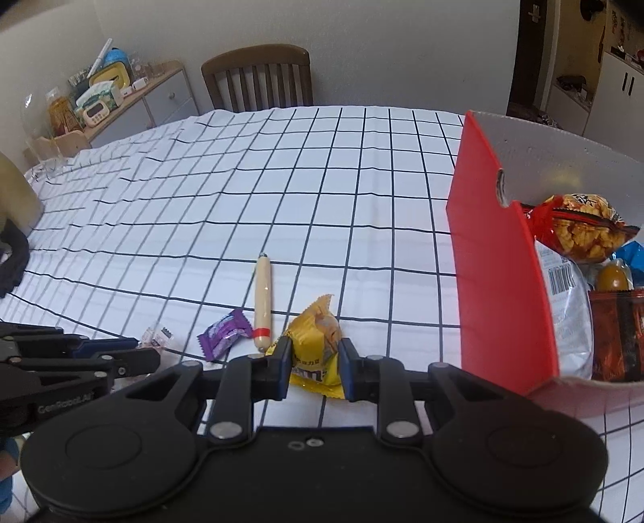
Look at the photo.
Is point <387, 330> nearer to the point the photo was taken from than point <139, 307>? yes
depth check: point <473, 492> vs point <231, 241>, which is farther point <231, 241>
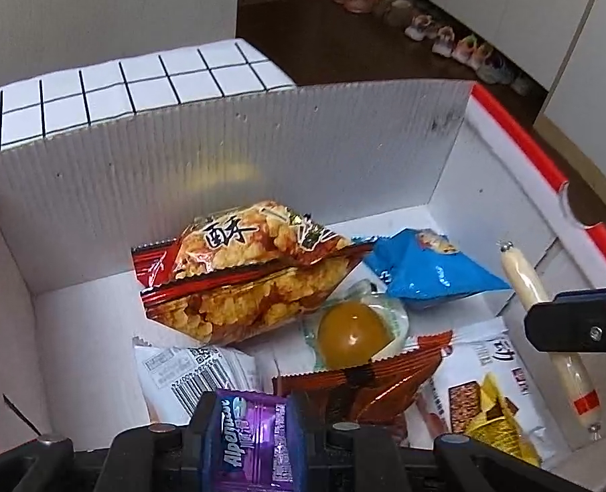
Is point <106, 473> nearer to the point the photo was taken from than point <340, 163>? yes
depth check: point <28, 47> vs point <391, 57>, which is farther point <391, 57>
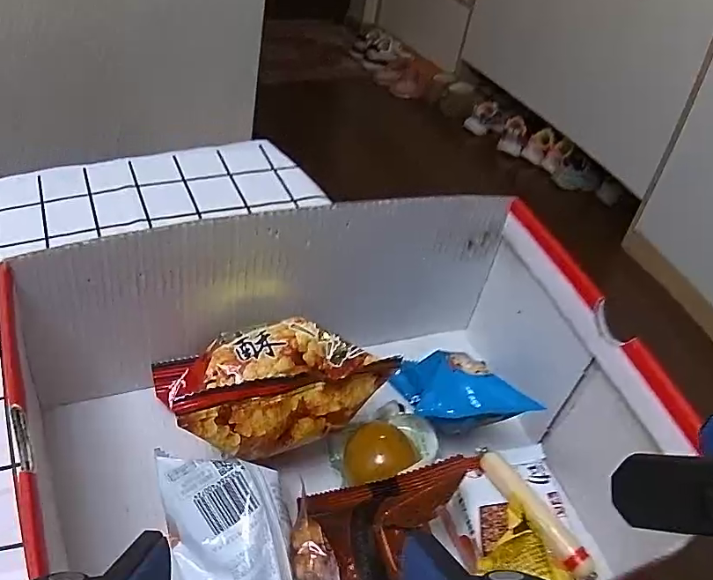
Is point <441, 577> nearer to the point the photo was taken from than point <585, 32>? yes
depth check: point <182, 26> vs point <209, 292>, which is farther point <182, 26>
